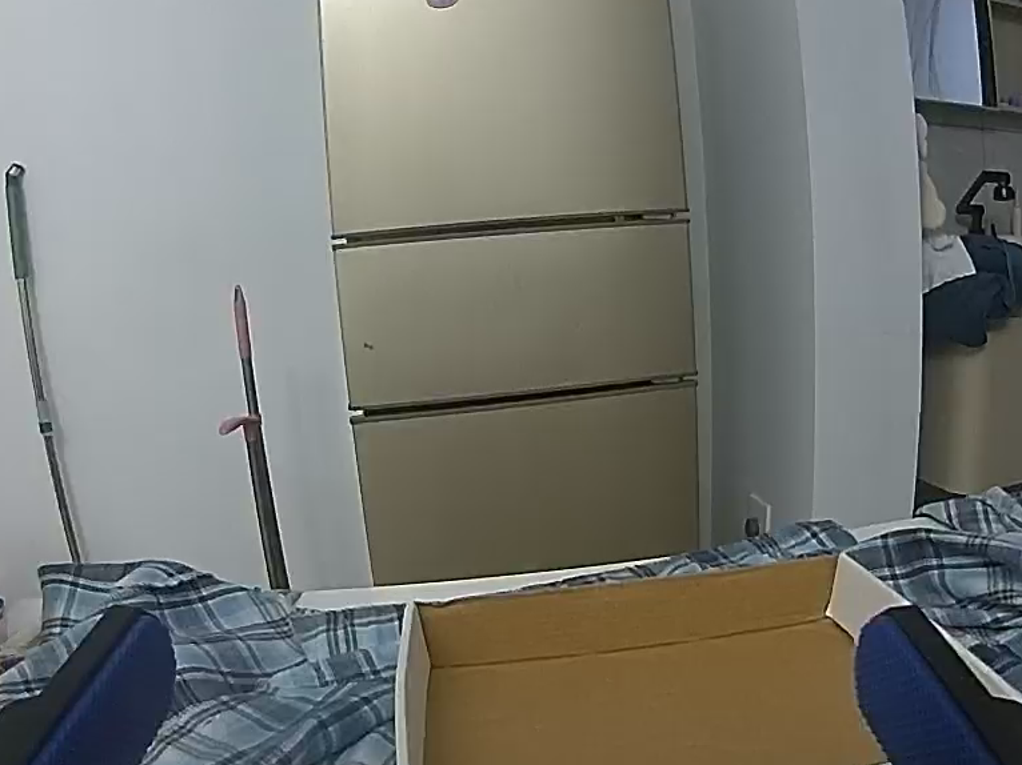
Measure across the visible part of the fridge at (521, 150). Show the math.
Actual size ≈ 51.0 cm
Endpoints: (328, 164), (681, 139)
Size in pixels = √((681 - 328)² + (164 - 139)²) = 354 px
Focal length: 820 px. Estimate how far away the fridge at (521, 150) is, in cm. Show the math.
Distance = focal length · actual size / size in pixels = 820 · 51.0 / 354 = 118.1 cm
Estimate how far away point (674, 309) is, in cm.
120.3
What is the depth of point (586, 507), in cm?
122.5
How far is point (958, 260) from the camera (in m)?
1.361
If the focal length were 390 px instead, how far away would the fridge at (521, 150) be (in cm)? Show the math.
Distance = focal length · actual size / size in pixels = 390 · 51.0 / 354 = 56.2 cm
